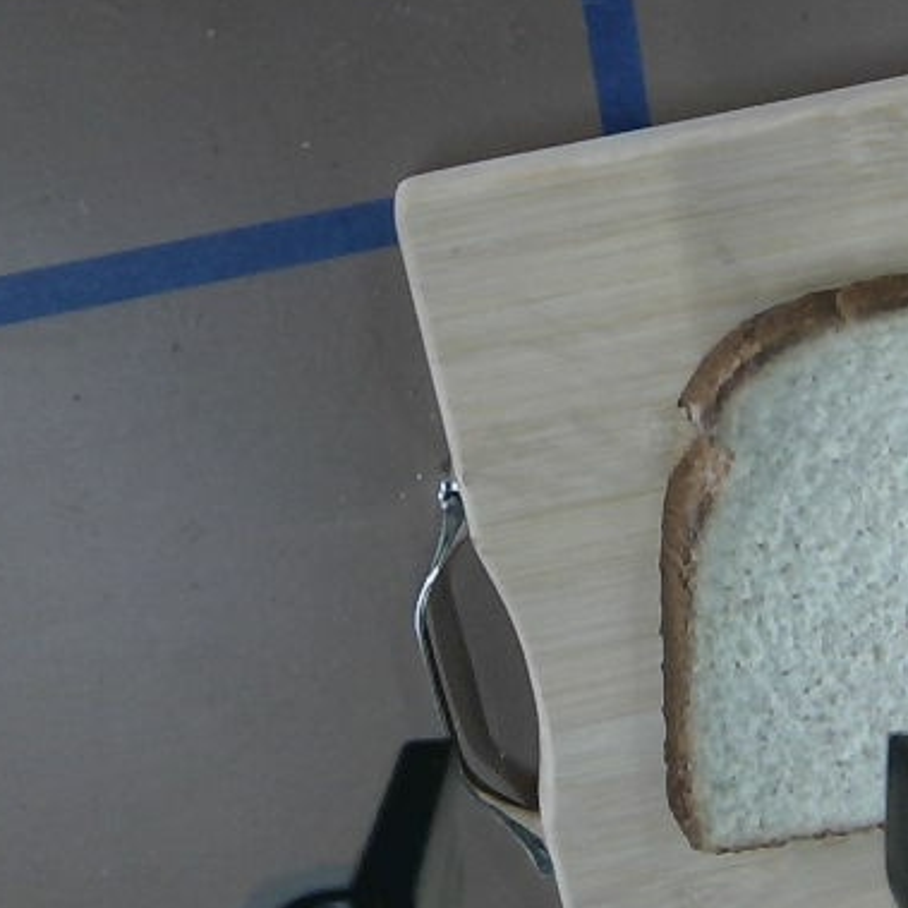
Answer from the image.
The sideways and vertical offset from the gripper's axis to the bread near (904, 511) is two inches right and one inch up.
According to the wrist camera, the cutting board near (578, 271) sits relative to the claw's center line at three inches up.
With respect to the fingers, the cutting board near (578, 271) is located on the left.
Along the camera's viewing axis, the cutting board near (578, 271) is nine inches out.
